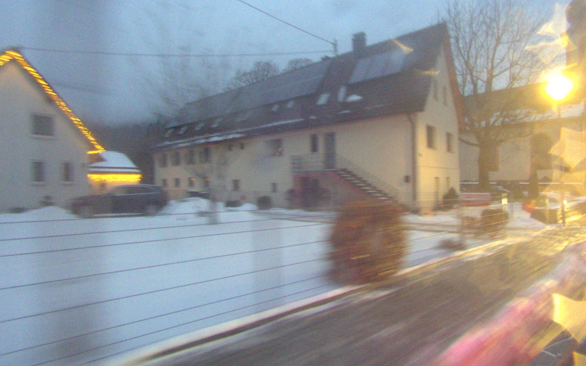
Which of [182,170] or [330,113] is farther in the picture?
[182,170]

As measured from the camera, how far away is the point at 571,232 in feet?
32.3

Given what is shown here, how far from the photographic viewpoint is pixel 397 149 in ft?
57.2

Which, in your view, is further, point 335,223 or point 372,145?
point 372,145

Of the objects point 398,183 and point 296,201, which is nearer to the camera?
point 398,183

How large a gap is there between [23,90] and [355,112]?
61.5 ft

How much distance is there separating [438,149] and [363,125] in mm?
4392

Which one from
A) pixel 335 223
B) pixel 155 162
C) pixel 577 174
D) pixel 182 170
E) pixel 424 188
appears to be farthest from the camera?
pixel 577 174

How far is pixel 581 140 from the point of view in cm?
4100

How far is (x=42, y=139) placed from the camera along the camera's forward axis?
19.3 metres

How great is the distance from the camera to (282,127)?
70.7 feet

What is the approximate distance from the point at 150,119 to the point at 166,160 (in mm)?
22388

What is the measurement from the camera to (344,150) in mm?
19367

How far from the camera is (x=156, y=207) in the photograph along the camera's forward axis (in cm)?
1707

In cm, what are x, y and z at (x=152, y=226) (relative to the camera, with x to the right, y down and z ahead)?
(-401, 119, 954)

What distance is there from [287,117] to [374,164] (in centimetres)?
681

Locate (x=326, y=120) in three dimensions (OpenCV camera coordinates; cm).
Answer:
(189, -342, 1936)

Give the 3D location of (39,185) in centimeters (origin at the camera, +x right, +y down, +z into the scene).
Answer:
(-1475, 12, 1913)

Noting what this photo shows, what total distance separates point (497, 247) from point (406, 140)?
33.4ft

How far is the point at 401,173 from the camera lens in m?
17.3

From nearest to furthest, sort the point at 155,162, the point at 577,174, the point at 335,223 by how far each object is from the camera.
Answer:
the point at 335,223, the point at 155,162, the point at 577,174

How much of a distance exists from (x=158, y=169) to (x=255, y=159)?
43.9ft

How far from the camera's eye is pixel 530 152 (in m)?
44.2
